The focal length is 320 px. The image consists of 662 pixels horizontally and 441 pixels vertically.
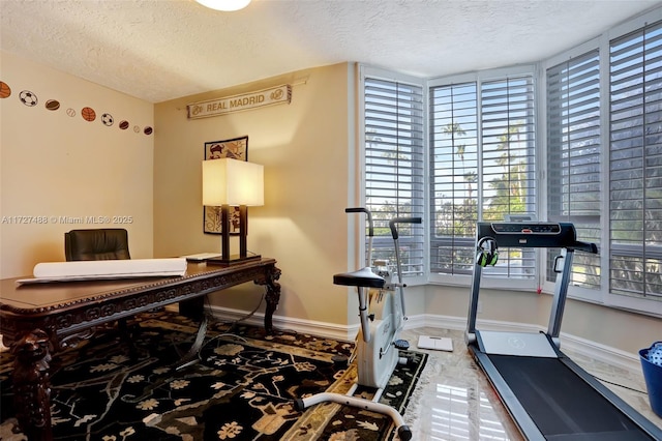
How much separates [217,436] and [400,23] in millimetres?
2677

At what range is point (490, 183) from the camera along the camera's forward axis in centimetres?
290

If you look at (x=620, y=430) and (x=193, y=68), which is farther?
(x=193, y=68)

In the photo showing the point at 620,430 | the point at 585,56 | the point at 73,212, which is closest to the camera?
the point at 620,430

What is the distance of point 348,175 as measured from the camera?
2.77 m

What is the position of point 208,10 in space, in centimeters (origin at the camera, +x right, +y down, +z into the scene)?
(-79, -135, 207)

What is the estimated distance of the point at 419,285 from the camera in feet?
9.99

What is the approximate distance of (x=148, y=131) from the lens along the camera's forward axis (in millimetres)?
3672

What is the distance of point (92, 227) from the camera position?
317 centimetres

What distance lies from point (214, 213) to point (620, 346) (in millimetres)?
3575

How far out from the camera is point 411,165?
303 cm

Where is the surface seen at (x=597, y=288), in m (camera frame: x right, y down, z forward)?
(2.00, 0.51, 2.41)

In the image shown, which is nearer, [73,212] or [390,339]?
[390,339]

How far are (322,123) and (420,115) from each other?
3.18 feet

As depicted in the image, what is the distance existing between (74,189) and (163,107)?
1.29m

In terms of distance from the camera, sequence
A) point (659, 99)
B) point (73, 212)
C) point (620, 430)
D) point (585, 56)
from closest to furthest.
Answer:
point (620, 430)
point (659, 99)
point (585, 56)
point (73, 212)

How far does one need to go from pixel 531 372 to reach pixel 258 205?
2.40 meters

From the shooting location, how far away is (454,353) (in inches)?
96.8

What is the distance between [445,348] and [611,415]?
1.05 meters

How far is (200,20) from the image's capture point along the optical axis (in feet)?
7.11

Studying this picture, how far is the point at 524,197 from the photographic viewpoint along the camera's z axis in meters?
2.82

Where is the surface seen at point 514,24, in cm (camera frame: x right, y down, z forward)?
(128, -137, 224)

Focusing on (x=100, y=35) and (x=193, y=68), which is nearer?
(x=100, y=35)
